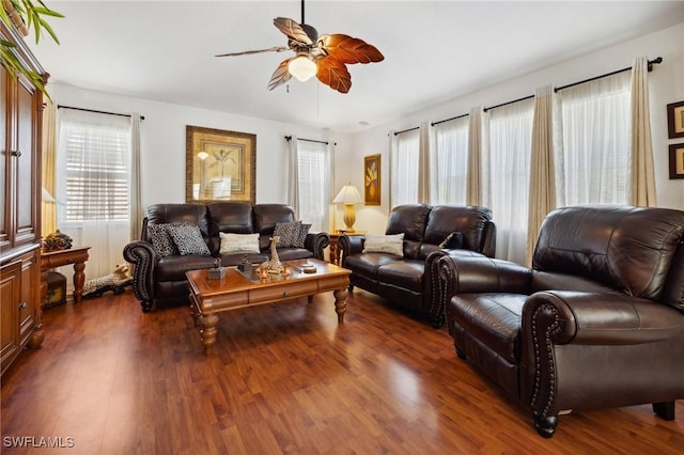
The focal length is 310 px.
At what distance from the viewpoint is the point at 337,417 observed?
62.7 inches

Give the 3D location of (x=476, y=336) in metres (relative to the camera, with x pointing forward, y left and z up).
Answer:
(1.80, -0.78, -0.64)

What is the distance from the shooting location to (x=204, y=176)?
14.9 feet

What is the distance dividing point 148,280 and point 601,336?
349cm

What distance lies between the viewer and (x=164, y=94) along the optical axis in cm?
391

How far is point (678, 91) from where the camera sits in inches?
96.0

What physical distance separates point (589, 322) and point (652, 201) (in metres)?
1.97

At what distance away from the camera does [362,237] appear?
3.88m

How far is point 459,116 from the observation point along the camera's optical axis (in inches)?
156

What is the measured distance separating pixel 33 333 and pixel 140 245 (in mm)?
1046

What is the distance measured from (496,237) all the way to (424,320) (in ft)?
4.43

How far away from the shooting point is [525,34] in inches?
101

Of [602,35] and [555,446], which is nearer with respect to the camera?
[555,446]

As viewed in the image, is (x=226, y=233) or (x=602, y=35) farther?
(x=226, y=233)

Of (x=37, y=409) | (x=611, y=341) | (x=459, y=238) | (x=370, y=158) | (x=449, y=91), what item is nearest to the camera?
(x=611, y=341)

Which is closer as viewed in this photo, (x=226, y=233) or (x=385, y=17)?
(x=385, y=17)

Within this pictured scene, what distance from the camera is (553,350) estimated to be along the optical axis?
4.56ft

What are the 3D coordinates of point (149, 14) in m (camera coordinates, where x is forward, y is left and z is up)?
(2.32, 1.45, 1.60)

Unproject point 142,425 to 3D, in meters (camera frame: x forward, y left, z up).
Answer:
(1.52, 0.98, -0.97)

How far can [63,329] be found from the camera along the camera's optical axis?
263cm

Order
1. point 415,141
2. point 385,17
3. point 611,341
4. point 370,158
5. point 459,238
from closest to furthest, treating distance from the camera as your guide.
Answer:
point 611,341 → point 385,17 → point 459,238 → point 415,141 → point 370,158

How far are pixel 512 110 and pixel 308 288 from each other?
117 inches

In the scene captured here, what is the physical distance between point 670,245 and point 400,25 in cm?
227
